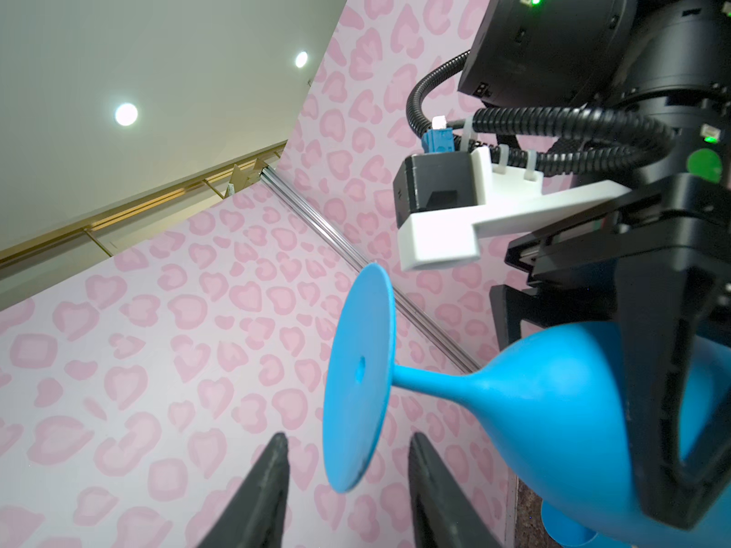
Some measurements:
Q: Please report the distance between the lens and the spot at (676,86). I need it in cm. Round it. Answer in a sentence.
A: The range from the camera to the spot at (676,86) is 13 cm.
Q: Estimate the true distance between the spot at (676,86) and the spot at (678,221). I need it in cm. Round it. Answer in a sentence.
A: From the spot at (676,86) to the spot at (678,221) it is 7 cm.
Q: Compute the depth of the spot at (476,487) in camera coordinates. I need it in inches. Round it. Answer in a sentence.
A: The camera is separated from the spot at (476,487) by 28 in.
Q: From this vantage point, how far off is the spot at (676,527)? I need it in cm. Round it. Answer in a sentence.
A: In this image, the depth of the spot at (676,527) is roughly 10 cm.
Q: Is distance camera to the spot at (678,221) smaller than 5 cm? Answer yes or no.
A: No.
